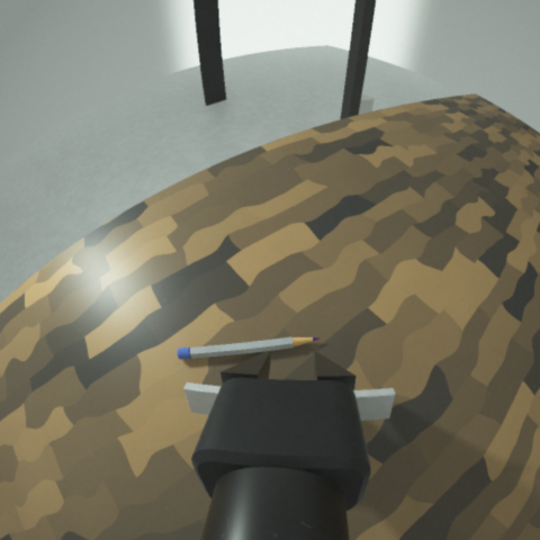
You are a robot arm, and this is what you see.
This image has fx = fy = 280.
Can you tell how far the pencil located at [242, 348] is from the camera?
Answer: 214 mm.
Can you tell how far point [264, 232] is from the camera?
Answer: 297 mm.
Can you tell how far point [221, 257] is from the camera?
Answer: 276 mm.
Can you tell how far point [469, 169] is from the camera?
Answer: 414 mm.
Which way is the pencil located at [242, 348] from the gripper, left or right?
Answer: Left.
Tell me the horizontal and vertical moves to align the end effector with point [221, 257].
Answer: Left by 79 mm / up by 49 mm.
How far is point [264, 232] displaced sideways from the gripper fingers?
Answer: Left by 36 mm.
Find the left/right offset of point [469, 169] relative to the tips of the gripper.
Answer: Right by 298 mm.
